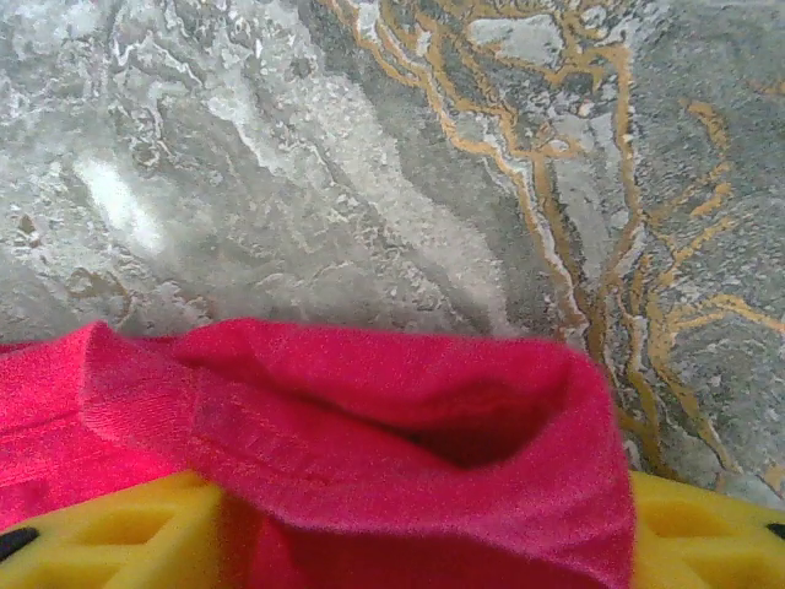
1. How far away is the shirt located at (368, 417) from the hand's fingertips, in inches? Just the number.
0.7
